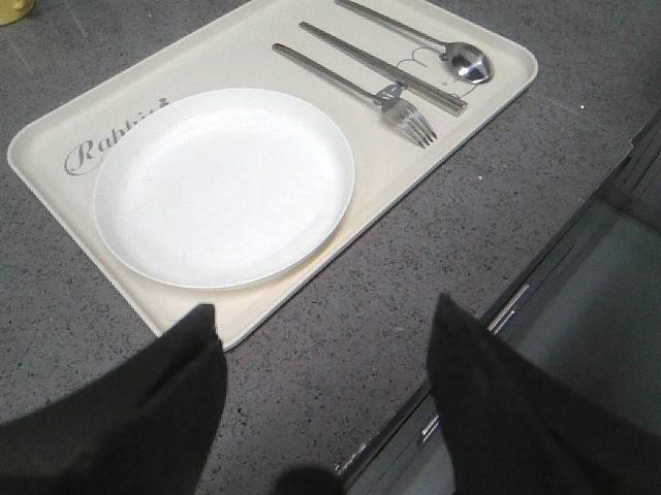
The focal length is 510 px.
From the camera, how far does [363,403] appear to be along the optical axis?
11.27 inches

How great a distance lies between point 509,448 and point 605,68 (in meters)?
0.444

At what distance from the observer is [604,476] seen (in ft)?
0.204

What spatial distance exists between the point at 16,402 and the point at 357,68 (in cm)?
35.5

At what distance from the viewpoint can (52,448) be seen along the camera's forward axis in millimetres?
63

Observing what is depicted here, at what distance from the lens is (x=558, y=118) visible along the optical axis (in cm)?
40.6

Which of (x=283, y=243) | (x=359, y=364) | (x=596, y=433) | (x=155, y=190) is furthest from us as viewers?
(x=155, y=190)

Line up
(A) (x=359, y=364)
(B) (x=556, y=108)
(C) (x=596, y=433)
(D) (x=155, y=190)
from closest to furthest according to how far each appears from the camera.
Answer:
(C) (x=596, y=433) < (A) (x=359, y=364) < (D) (x=155, y=190) < (B) (x=556, y=108)

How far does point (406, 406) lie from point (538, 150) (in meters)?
0.221

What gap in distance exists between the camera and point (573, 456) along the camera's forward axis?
6.7 cm

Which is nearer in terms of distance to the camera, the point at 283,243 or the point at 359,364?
the point at 359,364

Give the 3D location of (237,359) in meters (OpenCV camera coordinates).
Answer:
(-0.057, 0.081, 0.304)

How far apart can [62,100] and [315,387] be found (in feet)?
1.122

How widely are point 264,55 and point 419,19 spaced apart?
153mm

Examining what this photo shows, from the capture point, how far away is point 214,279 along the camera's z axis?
0.329 meters

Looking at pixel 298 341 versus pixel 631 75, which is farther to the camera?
pixel 631 75

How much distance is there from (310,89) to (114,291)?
229 millimetres

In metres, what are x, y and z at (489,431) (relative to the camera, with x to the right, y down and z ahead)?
(0.027, 0.036, 0.088)

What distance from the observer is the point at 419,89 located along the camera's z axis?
426 mm

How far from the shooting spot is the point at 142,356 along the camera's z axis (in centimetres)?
8.7

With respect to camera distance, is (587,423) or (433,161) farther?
(433,161)

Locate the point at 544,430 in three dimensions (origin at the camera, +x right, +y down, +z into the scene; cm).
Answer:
(3.0, 2.9, 7.2)

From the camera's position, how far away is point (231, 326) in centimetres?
31.3
